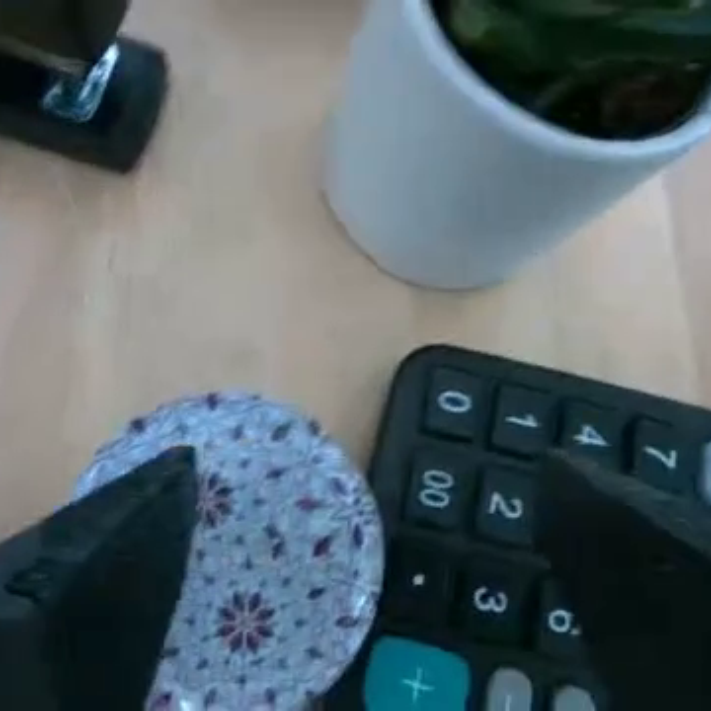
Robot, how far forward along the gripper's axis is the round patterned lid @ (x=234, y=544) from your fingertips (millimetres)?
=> 11 millimetres
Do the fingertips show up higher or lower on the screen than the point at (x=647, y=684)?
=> higher
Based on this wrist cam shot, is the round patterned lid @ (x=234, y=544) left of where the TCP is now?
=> yes
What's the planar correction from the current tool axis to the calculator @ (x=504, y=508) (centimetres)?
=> right 4.1 centimetres and down 2.8 centimetres
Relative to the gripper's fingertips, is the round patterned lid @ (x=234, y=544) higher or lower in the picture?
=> lower
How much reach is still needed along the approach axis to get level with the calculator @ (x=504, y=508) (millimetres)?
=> 33 millimetres
